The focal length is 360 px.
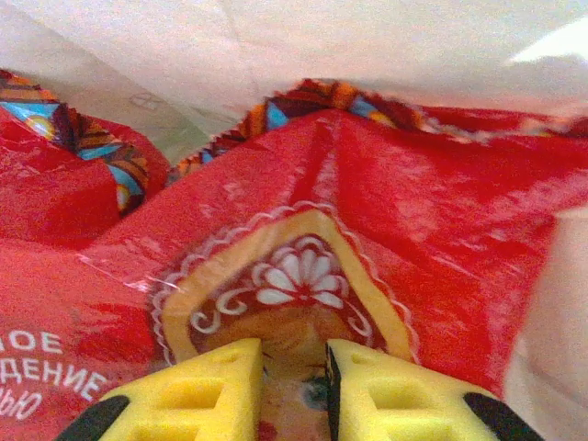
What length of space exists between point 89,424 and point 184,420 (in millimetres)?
14

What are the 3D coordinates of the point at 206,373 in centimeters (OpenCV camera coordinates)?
(-1.7, 3.0, 7.2)

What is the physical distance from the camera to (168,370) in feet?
0.239

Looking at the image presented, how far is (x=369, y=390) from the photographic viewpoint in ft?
0.218

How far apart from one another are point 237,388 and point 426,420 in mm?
33

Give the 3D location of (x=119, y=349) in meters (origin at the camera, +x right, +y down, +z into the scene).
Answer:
(-0.042, 0.032, 0.089)

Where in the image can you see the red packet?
(367,212)

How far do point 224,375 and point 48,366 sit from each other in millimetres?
52

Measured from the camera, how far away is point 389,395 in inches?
2.79

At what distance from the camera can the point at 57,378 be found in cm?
9.0

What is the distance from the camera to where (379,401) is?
0.070 metres

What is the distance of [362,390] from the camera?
65 millimetres

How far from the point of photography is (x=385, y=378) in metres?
0.070

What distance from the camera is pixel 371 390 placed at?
0.221 feet
